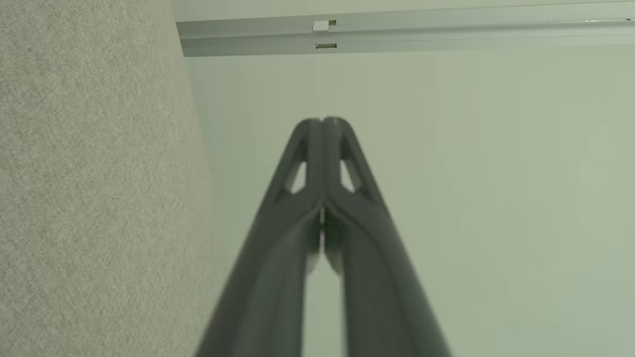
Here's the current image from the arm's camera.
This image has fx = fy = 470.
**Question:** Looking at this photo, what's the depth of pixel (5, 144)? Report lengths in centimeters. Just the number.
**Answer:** 18.7

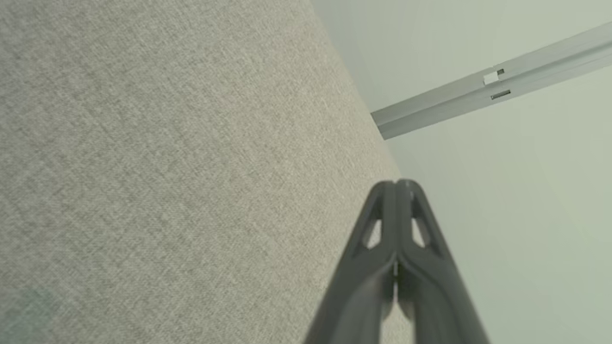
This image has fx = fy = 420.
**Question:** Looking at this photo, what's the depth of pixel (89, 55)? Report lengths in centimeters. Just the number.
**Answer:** 17.7

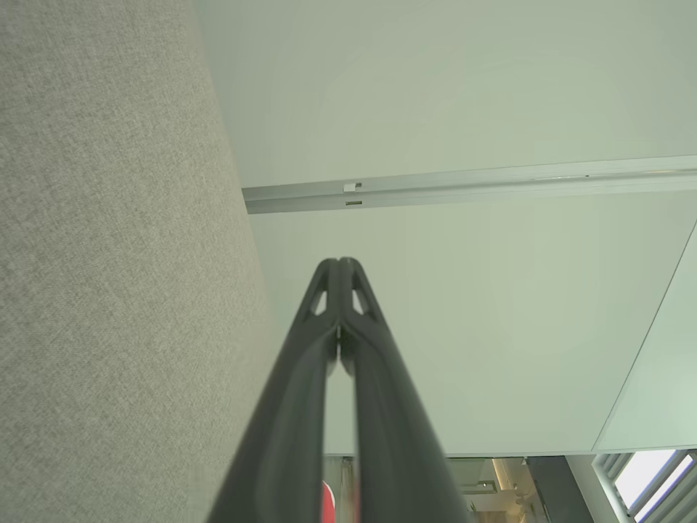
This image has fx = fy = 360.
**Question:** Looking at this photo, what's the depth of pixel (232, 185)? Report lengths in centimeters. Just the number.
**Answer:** 37.5

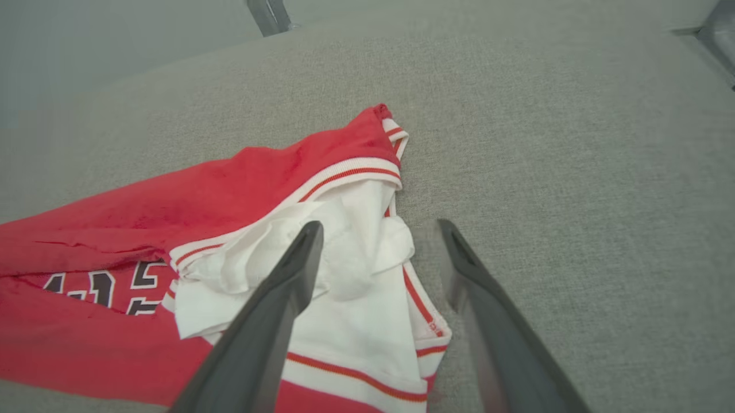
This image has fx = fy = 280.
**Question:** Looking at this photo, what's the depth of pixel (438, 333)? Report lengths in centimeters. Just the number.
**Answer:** 14.4

